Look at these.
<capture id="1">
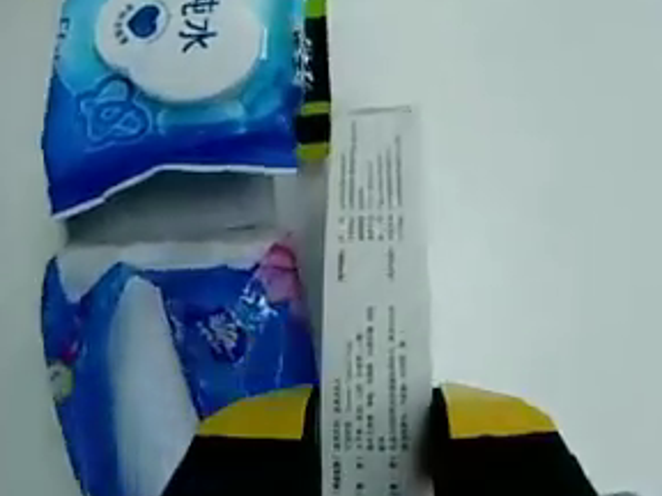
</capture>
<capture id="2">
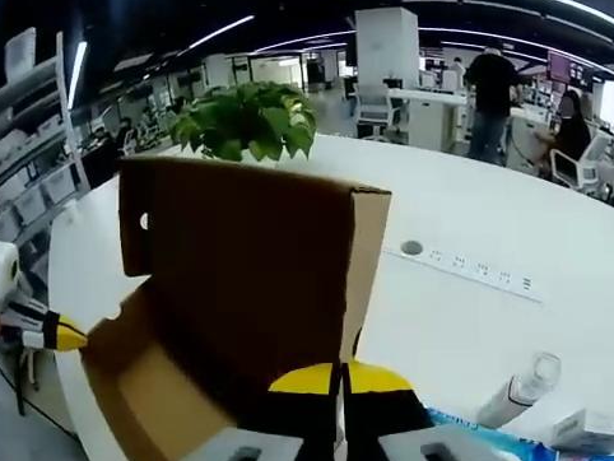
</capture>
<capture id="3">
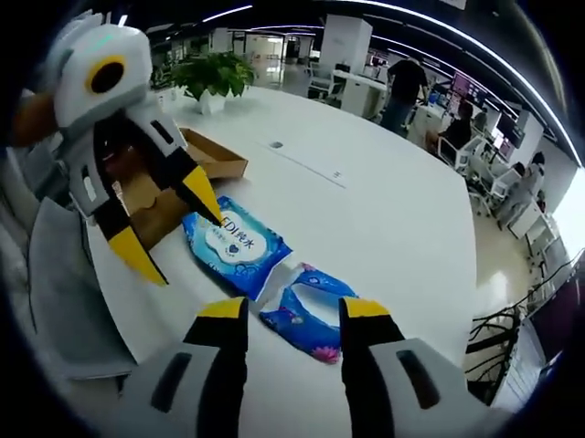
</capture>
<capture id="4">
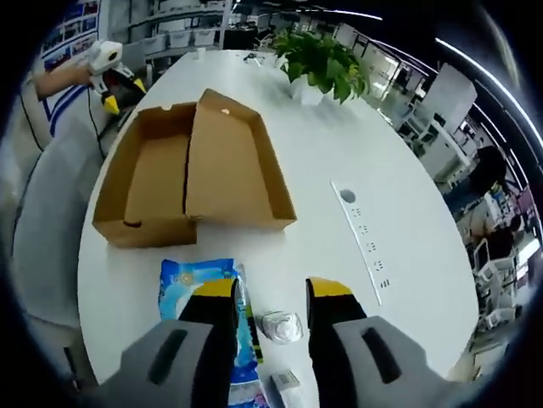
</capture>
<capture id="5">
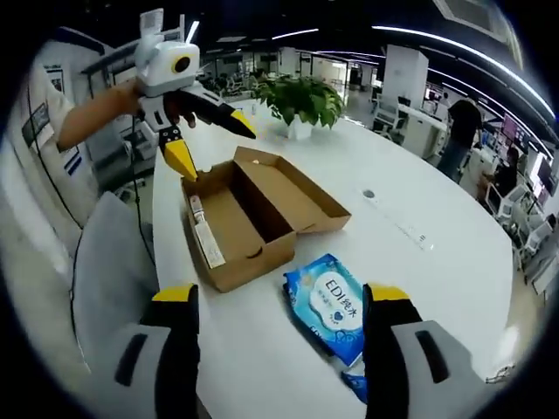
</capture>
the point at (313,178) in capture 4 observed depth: 0.39m
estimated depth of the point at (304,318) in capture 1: 0.15m
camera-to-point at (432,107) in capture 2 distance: 2.53m
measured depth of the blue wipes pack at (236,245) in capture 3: 0.28m
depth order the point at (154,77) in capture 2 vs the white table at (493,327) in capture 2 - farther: The point at (154,77) in capture 2
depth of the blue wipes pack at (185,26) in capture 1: 0.17m
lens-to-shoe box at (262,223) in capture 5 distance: 0.41m
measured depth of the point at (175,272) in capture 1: 0.15m
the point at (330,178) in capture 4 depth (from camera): 0.40m
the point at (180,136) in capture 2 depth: 0.60m
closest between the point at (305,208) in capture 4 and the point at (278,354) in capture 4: The point at (278,354) in capture 4
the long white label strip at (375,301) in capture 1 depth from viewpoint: 0.12m
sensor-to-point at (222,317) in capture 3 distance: 0.08m
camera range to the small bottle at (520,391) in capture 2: 0.13m
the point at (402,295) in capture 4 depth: 0.26m
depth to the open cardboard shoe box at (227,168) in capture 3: 0.37m
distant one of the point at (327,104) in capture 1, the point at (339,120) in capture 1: The point at (327,104) in capture 1
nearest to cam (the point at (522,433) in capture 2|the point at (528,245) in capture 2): The point at (522,433) in capture 2
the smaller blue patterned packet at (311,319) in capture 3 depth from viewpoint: 0.20m
